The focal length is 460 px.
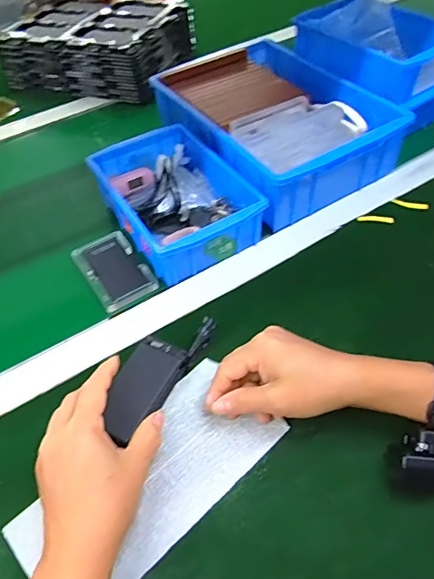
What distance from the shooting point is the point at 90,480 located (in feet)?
0.980

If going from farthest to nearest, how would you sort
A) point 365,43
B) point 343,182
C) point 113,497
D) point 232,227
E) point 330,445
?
point 365,43 > point 343,182 > point 232,227 > point 330,445 > point 113,497

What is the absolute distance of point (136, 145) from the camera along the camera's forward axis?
1.903 ft

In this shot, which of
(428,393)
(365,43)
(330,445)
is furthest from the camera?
(365,43)

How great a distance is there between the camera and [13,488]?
365 mm

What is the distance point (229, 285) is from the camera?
20.98 inches

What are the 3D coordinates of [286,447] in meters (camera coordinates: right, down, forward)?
(0.057, 0.130, 0.374)

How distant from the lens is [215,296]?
0.528 m

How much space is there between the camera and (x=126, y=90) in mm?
748

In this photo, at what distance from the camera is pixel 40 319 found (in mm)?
868

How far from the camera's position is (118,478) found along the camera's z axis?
306 millimetres

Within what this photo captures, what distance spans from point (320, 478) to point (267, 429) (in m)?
0.056

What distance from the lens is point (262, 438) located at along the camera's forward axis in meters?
0.381

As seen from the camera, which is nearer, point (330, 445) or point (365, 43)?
point (330, 445)

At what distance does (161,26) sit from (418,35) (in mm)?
385

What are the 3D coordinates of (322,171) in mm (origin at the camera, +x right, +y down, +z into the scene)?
(116, -130, 505)

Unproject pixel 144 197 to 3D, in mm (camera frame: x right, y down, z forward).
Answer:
(-89, -113, 564)

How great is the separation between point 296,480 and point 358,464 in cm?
5.1

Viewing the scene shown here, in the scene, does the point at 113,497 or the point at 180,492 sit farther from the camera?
the point at 180,492

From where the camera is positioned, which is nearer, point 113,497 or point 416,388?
point 113,497

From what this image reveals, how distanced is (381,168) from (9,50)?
644 mm

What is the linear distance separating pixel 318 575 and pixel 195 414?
0.150 metres

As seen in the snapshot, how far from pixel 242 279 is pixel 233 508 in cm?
25.8
